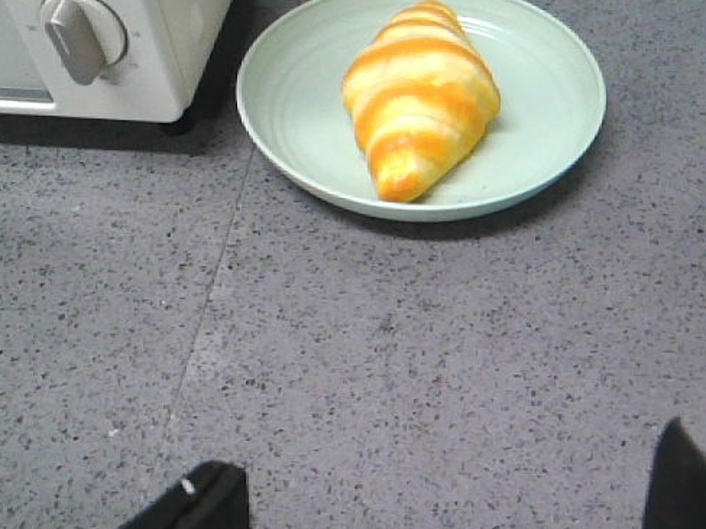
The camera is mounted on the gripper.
Tell me the width of the bread at (420,91) in the real world. [centimeters] Roughly is fine. 7 centimeters
What's the z-distance of the plate at (547,75) from the camera in centimeters? Roughly is fine. 42 centimeters
please estimate depth for the bread at (420,91)
[centimeters] Roughly is fine. 35 centimeters
